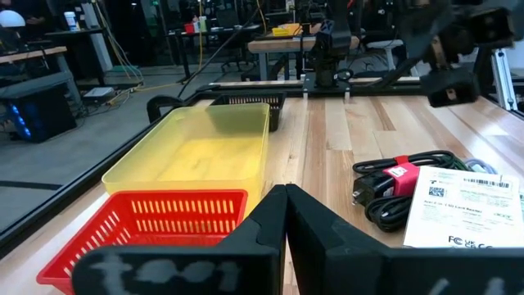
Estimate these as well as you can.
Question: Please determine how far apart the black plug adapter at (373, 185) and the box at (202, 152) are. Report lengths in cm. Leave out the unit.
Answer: 30.2

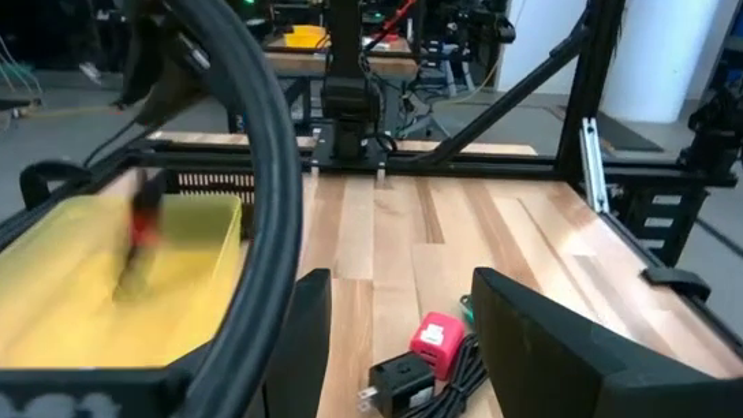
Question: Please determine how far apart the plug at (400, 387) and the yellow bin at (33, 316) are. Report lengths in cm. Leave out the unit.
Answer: 33.5

